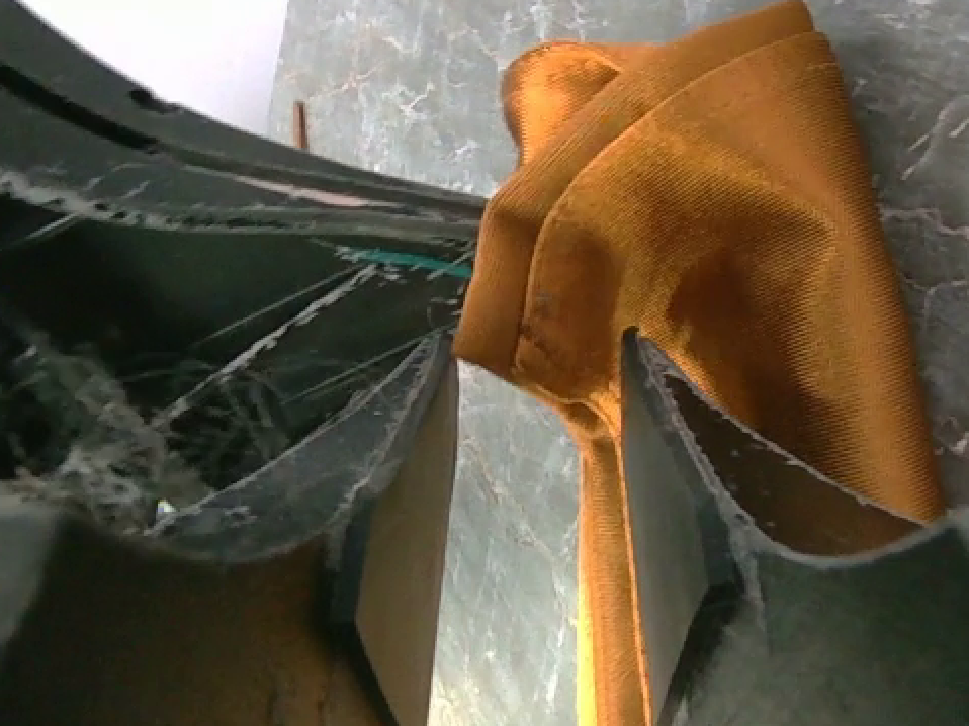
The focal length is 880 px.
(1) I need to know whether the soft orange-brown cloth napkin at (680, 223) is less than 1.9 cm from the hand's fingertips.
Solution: Nope.
